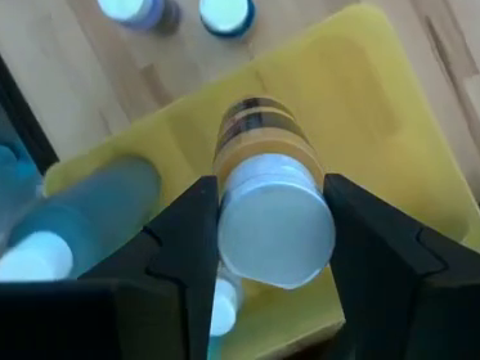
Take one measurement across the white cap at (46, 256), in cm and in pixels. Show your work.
True span ~ 3.0 cm
Opposite edges: (3, 256), (72, 256)
Span in pixels = 72 - 3 = 69 px
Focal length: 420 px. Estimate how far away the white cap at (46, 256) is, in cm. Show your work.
Depth = focal length * true span / span in pixels = 420 * 3.0 / 69 = 18.3 cm
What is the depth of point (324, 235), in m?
0.095
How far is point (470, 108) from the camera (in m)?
0.325
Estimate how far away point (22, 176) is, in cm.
71.3
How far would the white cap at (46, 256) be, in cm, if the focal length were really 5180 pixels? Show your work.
Depth = focal length * true span / span in pixels = 5180 * 3.0 / 69 = 225.2 cm
